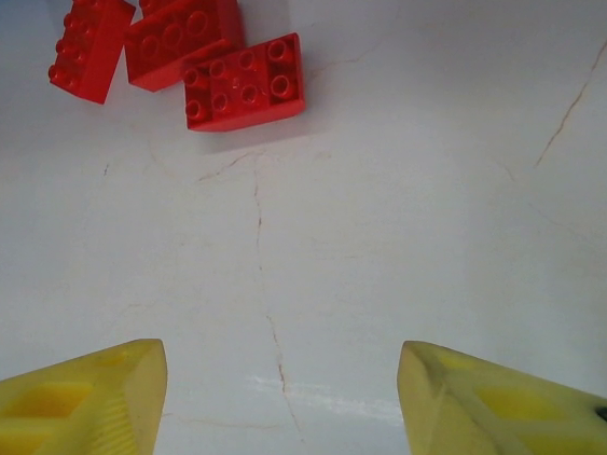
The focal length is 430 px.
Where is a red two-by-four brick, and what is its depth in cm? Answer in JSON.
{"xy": [198, 28], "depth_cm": 20.7}
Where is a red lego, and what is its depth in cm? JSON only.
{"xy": [88, 47], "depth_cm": 24.7}
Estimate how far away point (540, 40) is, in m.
0.158
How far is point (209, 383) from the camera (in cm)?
22.4
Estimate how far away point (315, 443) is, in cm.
19.6
